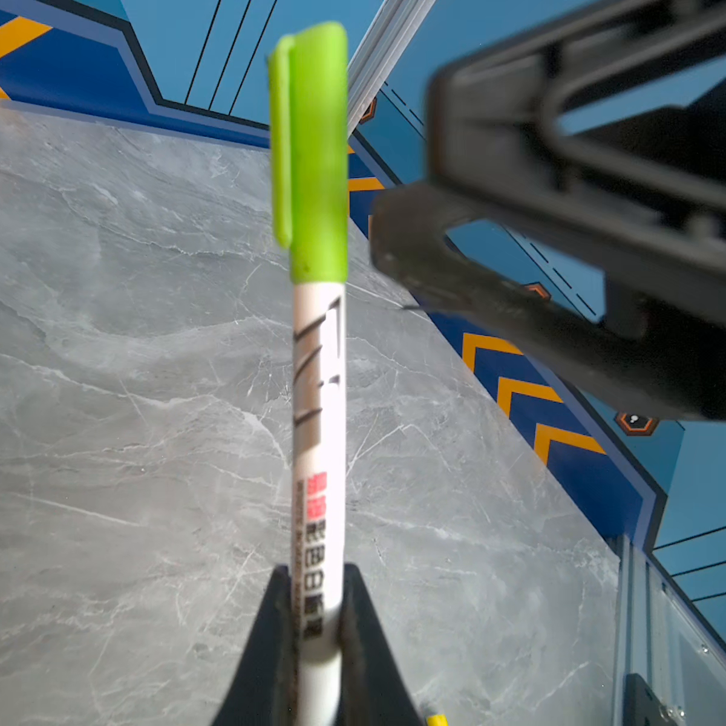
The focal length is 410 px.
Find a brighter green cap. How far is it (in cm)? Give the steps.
Pixel: (308, 58)
Edge pixels: (271, 152), (345, 152)
Span in pixels = 345 - 271 = 74 px
Actual span ~ 1.3 cm
Distance from the camera = focal length * actual span / span in pixels = 410 * 1.3 / 74 = 7.2 cm
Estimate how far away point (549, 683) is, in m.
0.34
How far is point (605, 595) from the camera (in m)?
0.46
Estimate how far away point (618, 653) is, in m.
0.42
